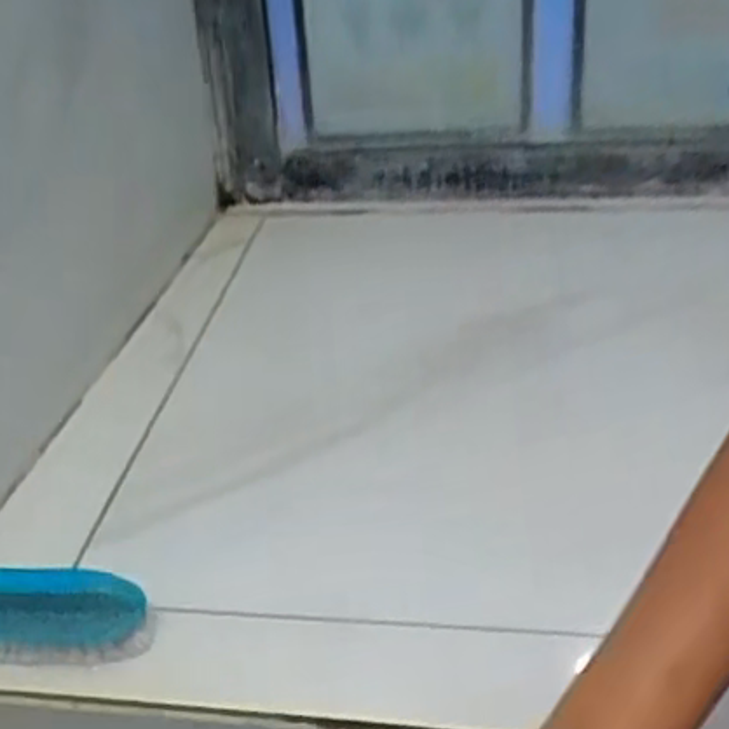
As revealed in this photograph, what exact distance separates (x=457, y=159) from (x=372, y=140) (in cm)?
9.7

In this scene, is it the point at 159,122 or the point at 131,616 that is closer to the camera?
the point at 131,616

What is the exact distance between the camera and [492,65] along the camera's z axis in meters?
1.159

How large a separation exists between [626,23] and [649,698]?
0.961 meters

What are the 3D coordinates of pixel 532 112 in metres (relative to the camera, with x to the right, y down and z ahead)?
(0.177, -0.266, 1.158)

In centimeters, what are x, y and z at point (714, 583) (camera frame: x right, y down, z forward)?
(13.3, 8.3, 40.9)

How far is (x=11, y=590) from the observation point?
0.594 metres

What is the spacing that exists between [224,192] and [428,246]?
24.2 centimetres

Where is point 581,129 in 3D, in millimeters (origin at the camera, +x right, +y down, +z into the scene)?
(232, -251, 1176)

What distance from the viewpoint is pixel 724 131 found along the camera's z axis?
114.9cm

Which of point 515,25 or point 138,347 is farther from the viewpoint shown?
point 515,25

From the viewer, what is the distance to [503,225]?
1119 mm

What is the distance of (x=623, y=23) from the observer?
1.202 m

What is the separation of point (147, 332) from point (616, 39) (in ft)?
2.088

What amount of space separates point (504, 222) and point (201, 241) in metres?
0.314

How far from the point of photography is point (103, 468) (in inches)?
33.76

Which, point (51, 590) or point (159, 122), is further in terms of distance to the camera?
point (159, 122)

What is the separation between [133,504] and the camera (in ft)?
2.340

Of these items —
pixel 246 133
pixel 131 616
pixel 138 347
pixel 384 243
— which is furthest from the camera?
pixel 246 133

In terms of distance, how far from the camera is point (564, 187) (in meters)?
1.152

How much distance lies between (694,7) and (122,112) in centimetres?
60.1

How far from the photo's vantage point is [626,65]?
1.210 metres

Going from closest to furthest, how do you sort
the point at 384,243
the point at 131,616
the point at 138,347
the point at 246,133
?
1. the point at 131,616
2. the point at 138,347
3. the point at 384,243
4. the point at 246,133
